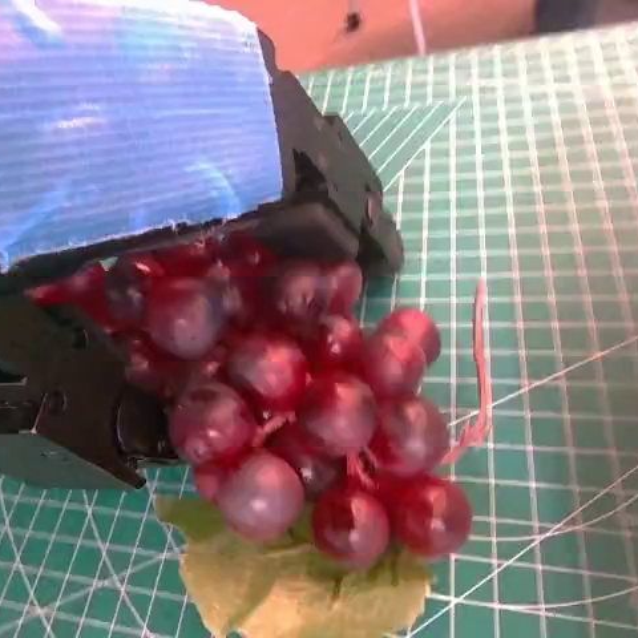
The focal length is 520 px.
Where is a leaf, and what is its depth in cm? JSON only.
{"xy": [298, 598], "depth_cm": 12.0}
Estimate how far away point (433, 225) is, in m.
0.190
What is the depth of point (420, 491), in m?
0.111
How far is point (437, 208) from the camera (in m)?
0.194
